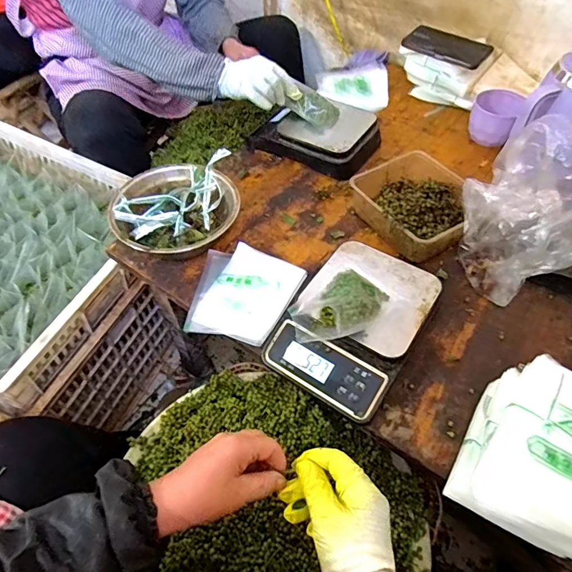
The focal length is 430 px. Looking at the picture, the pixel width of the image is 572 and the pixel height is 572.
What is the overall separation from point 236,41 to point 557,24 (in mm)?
614

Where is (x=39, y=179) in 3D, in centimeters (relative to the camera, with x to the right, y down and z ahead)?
(-49.3, -21.3, 84.5)

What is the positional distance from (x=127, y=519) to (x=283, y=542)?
0.703 feet

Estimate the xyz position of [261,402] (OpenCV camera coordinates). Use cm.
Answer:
(-3.1, 14.6, 53.5)

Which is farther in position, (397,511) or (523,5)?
(523,5)

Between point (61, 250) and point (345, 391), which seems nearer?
point (345, 391)

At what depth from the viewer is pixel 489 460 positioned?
399 mm

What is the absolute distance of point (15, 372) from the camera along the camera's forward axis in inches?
23.20

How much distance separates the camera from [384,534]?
35.5cm

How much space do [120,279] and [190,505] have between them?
0.521m

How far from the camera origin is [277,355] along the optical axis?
526 mm

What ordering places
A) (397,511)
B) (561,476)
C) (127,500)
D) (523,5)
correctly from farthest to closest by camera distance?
(523,5) → (397,511) → (561,476) → (127,500)

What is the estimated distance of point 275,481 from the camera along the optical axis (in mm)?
403

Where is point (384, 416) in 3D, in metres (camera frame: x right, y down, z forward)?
(0.114, 0.150, 0.494)

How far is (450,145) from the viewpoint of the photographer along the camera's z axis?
81.7 cm

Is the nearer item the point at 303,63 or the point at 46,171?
the point at 46,171

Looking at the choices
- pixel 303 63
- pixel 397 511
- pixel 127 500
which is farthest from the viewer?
pixel 303 63

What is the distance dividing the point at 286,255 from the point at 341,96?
0.459 metres

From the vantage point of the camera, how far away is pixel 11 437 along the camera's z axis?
1.487 ft

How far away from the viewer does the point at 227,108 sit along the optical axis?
1.036 metres

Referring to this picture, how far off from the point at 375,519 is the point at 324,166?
22.88 inches

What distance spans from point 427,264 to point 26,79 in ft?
4.974

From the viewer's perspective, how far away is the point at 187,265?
2.127ft
